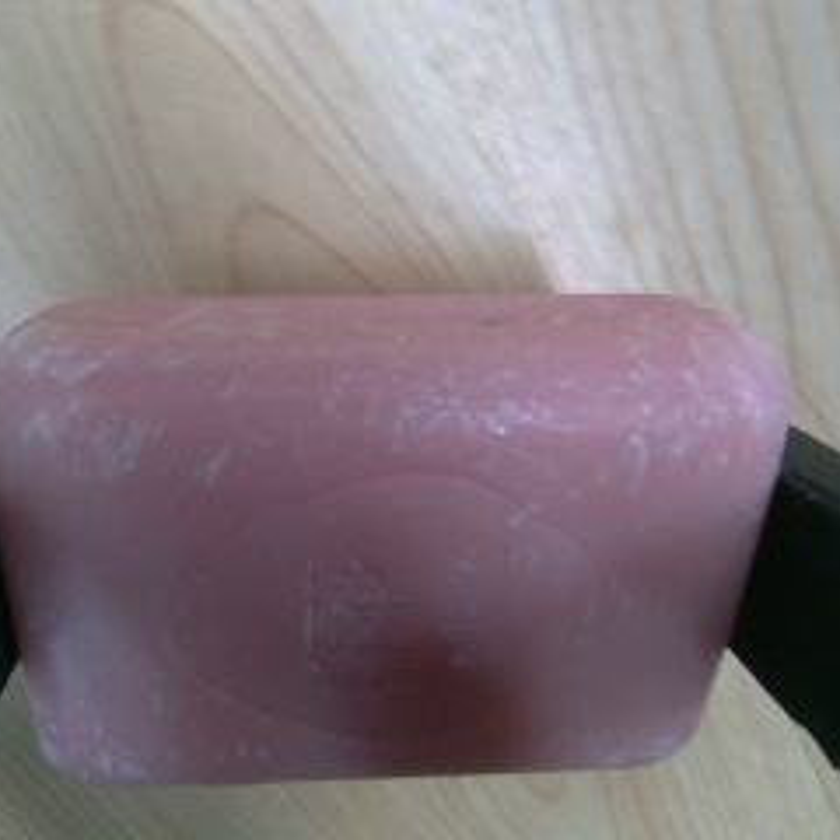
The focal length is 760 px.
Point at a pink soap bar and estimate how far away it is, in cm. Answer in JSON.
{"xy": [379, 516], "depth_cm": 6.6}
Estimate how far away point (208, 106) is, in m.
0.099
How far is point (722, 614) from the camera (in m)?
0.073
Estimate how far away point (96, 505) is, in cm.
6.5
